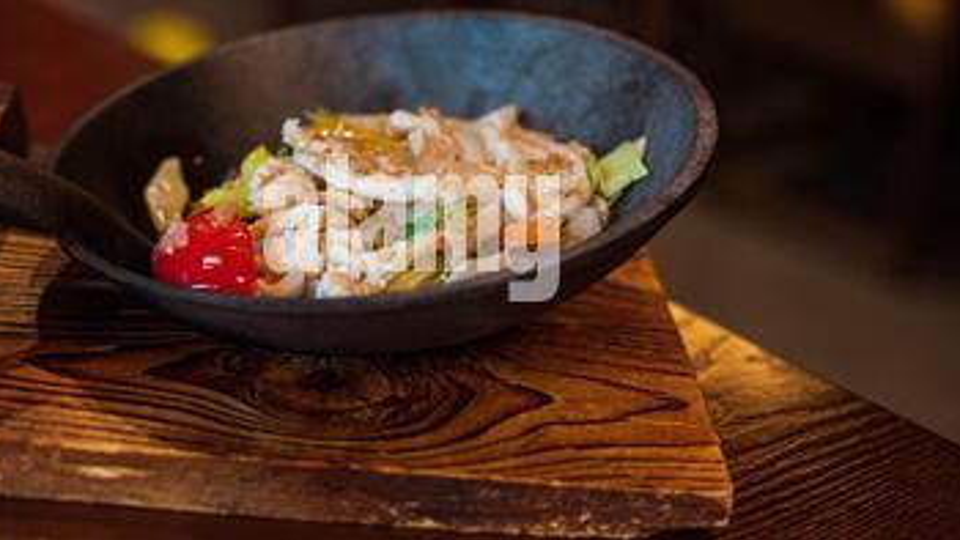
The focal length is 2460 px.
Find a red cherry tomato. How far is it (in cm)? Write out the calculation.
Location: (207, 256)
Edges: (152, 250), (253, 261)
Apparent size = √((253 − 152)² + (261 − 250)²) = 102 px
Real size ≈ 2.8 cm
Distance from the camera = focal length × real size ÷ apparent size = 2460 × 2.8 ÷ 102 = 67.5 cm
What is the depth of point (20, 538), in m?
0.61
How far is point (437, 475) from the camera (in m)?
0.62
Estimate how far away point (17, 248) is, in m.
0.71
